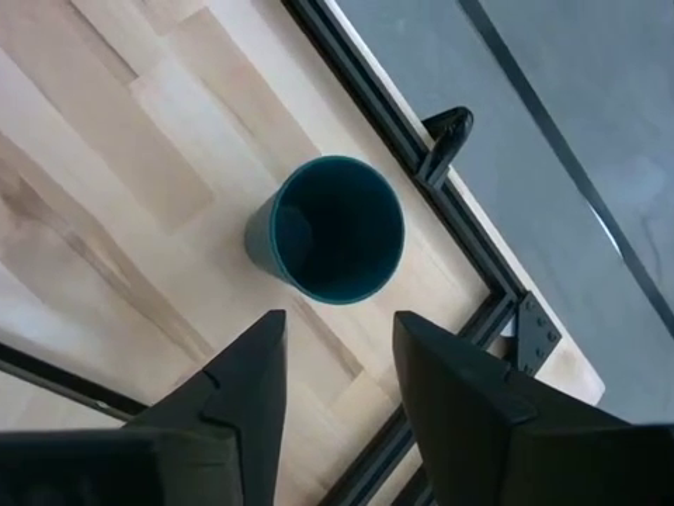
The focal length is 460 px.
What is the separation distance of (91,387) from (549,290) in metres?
1.645

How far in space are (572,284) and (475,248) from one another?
1487 mm

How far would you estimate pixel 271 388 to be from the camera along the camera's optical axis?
7.6cm

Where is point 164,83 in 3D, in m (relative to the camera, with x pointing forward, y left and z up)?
(0.315, 0.122, 0.120)

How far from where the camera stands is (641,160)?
1.895 metres

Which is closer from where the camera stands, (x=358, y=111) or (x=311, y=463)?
(x=311, y=463)

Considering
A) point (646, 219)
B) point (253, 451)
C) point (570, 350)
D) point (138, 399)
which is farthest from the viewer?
point (646, 219)

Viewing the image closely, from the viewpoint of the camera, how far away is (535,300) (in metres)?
0.436

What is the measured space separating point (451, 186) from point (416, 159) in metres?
0.039

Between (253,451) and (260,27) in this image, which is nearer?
(253,451)

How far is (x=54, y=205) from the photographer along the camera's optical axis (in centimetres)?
28.3

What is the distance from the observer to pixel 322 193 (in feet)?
1.016

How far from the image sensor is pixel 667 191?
195.9cm

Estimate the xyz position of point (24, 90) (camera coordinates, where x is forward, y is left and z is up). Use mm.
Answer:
(277, 199, 104)

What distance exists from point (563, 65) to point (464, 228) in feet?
5.406

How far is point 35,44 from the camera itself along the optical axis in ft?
0.919

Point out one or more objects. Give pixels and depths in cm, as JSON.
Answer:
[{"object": "dark teal cup", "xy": [339, 231], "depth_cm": 32.9}]

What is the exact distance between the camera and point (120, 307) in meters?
0.299
